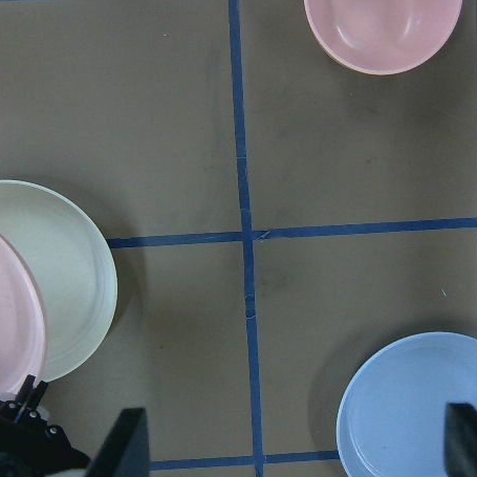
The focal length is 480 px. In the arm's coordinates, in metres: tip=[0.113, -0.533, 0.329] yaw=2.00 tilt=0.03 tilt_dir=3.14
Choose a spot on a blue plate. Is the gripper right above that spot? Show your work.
Blue plate: at (397, 395)
Spot straight below the gripper: (265, 277)
Offset right in the picture: about 0.136 m
Offset up in the picture: about -0.127 m
Picture right, in the arm's axes = (cos(yaw), sin(yaw)) = (cos(2.00), sin(2.00)) = (-0.416, 0.909)
Picture up, in the arm's axes = (-sin(yaw), cos(yaw)) = (-0.909, -0.416)
Move = offset right * picture right + offset up * picture up = 0.136 * (-0.416, 0.909) + (-0.127) * (-0.909, -0.416) = (0.059, 0.176) m
Target = tip + move = (0.113, -0.533) + (0.059, 0.176) = (0.172, -0.357) m
Distance to move = sqrt(0.059^2 + 0.176^2) = 0.186 m
Lined up (within 0.02 m)? 0.186 >= 0.02, so no
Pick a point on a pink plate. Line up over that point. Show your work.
Pink plate: at (382, 31)
Spot straight below the gripper: (265, 277)
Offset right in the picture: about 0.113 m
Offset up in the picture: about 0.237 m
Picture right, in the arm's axes = (cos(yaw), sin(yaw)) = (cos(2.00), sin(2.00)) = (-0.416, 0.909)
Picture up, in the arm's axes = (-sin(yaw), cos(yaw)) = (-0.909, -0.416)
Move = offset right * picture right + offset up * picture up = 0.113 * (-0.416, 0.909) + 0.237 * (-0.909, -0.416) = (-0.262, 0.004) m
Target = tip + move = (0.113, -0.533) + (-0.262, 0.004) = (-0.149, -0.529) m
Distance to move = sqrt((-0.262)^2 + 0.004^2) = 0.262 m
Lined up before the move (within 0.02 m)? 0.262 >= 0.02, so no
